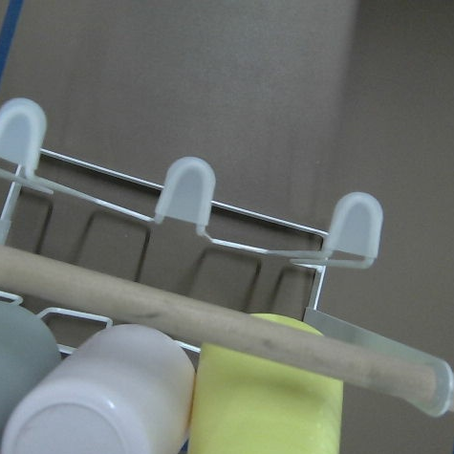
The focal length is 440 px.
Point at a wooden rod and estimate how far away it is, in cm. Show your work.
Location: (194, 320)
Edges: (161, 330), (171, 294)
Size in pixels = sqrt((171 - 161)^2 + (330 - 294)^2) = 37 px
True size ≈ 1.3 cm
Distance = focal length * true size / size in pixels = 440 * 1.3 / 37 = 15.5 cm
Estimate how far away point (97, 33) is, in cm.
33.2
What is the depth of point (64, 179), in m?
0.320
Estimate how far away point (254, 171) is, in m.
0.334
